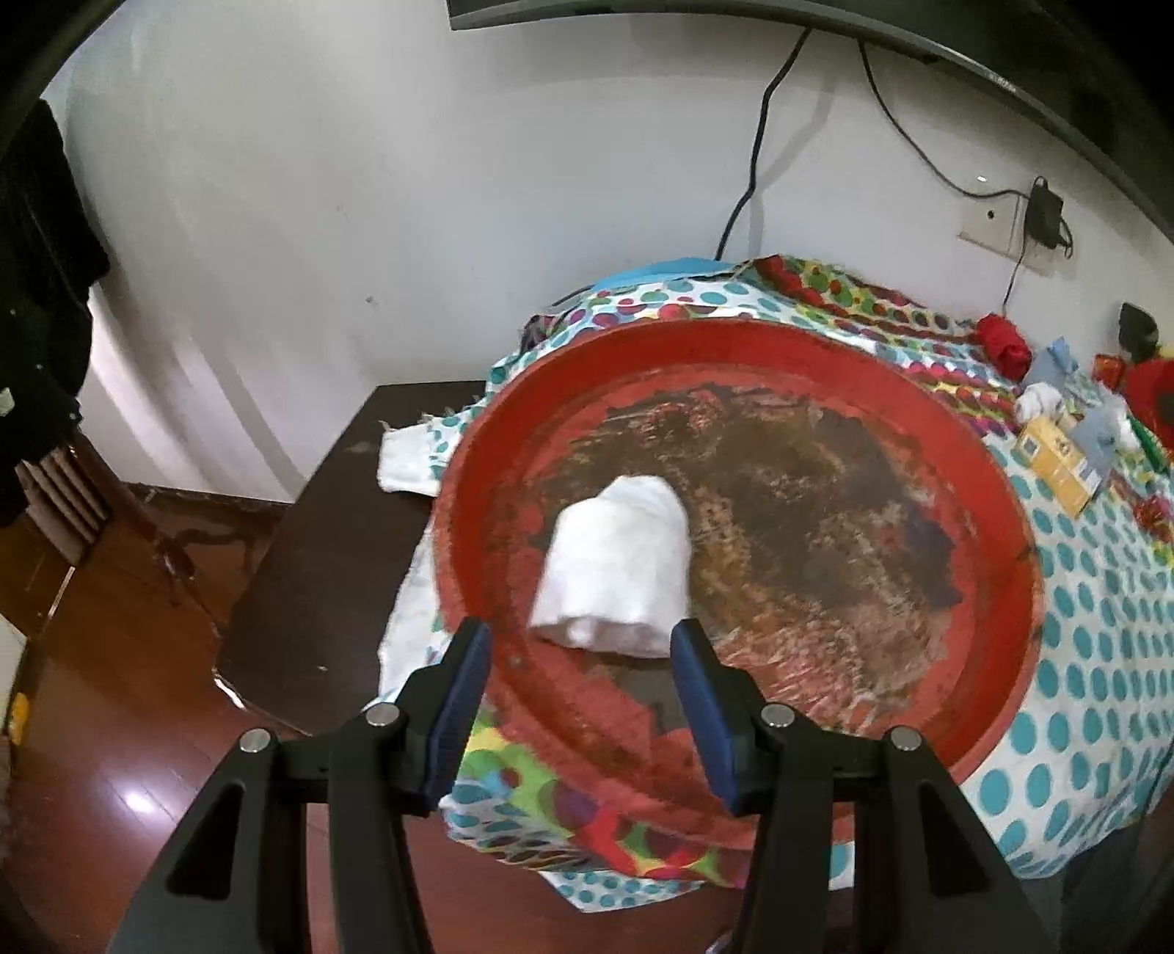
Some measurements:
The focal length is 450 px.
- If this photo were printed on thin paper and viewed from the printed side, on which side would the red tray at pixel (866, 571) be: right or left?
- right
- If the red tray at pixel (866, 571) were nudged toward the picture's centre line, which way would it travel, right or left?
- left
